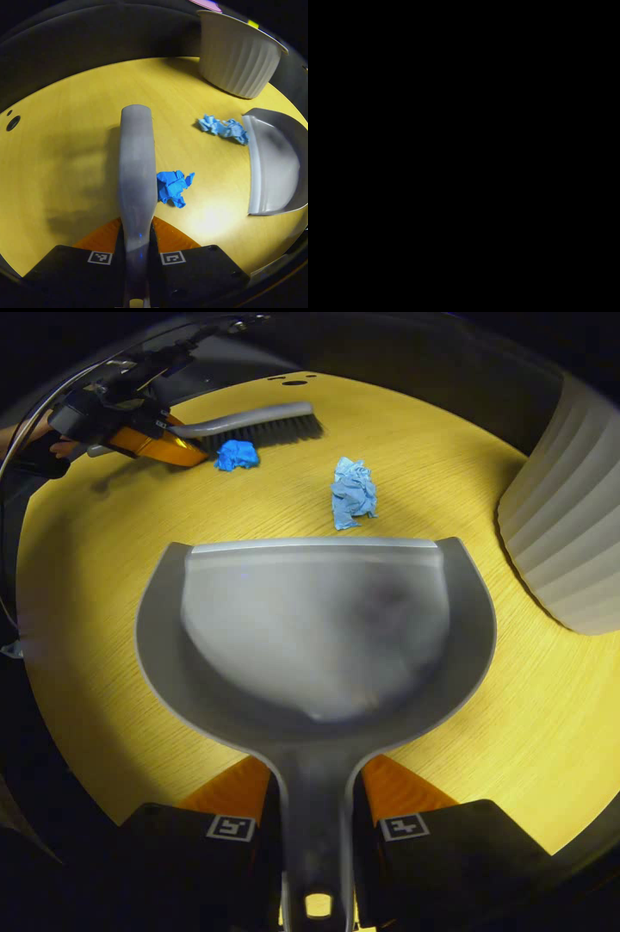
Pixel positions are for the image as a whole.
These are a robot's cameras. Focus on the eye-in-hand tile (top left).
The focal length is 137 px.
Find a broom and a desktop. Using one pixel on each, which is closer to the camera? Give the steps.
Broom: pixel (137, 167), depth ~ 11.6 cm
Desktop: pixel (56, 170), depth ~ 17.3 cm
Compare the depths: 11.6 < 17.3
Closer to the camera: broom
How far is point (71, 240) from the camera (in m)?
0.13
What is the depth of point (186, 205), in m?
0.14
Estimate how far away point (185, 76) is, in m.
0.27
